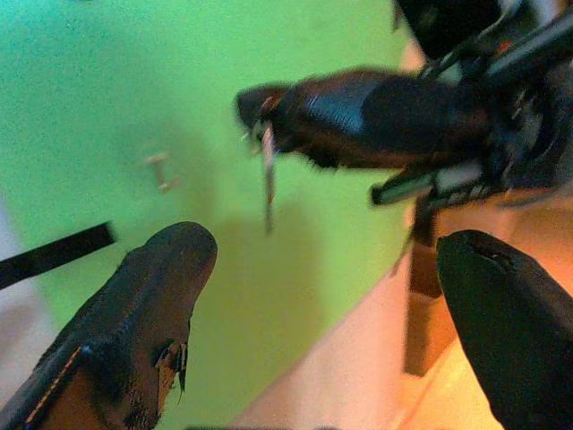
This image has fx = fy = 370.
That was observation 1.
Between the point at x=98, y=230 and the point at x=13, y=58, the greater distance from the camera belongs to the point at x=98, y=230.
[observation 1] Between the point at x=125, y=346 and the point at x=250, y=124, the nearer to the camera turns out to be the point at x=125, y=346.
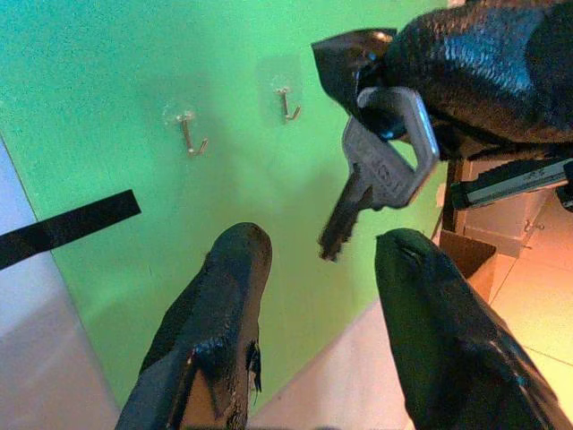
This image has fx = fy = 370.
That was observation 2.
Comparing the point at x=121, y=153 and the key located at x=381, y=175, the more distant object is the point at x=121, y=153.
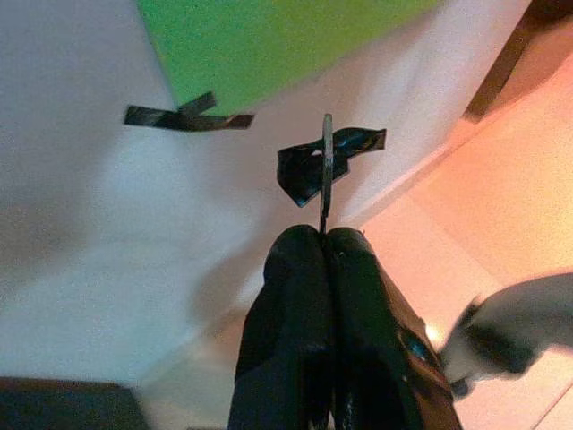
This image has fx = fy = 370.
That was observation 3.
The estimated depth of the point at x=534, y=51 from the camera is 87.4 centimeters.
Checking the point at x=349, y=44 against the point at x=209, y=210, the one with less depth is the point at x=349, y=44.
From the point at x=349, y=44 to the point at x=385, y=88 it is 14.6 centimeters.
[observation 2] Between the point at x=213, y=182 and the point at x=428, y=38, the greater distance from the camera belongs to the point at x=213, y=182.
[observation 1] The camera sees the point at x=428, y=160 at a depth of 12.8 centimeters.
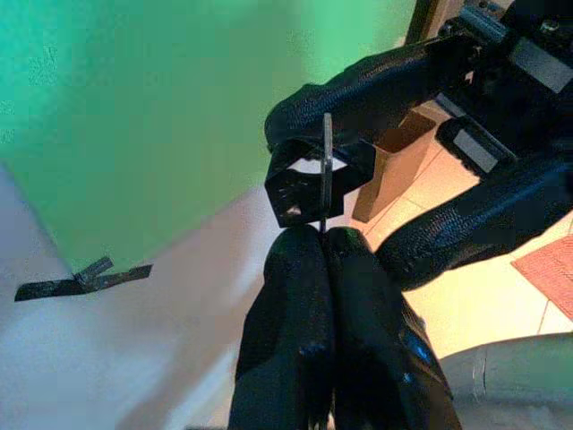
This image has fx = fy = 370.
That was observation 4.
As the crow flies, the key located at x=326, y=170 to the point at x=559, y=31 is 8.0 centimeters.
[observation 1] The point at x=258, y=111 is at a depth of 10.4 centimeters.
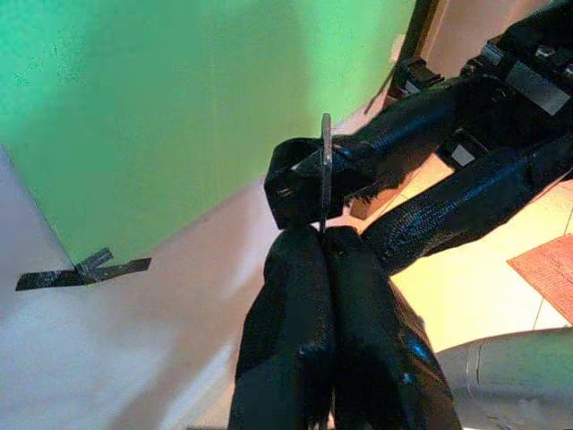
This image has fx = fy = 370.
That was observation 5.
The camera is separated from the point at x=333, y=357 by 6.2 centimeters.
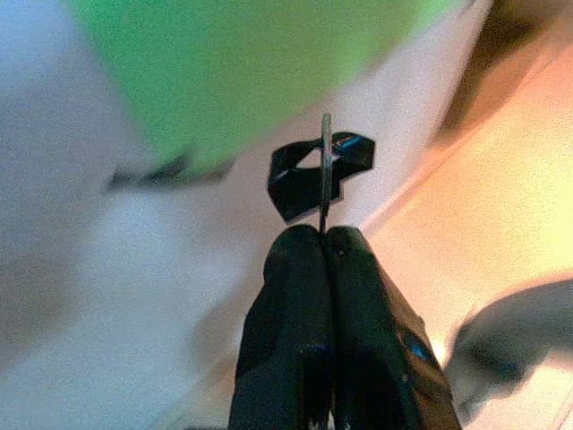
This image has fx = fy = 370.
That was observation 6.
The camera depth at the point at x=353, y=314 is 6.5 centimeters.
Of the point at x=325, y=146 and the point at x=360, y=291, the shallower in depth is the point at x=360, y=291.
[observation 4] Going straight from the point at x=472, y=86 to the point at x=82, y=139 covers 23.6 centimeters.
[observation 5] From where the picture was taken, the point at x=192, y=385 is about 69.2 centimeters away.
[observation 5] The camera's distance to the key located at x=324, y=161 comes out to 9.4 centimeters.
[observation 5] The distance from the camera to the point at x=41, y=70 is 21.0 centimeters.
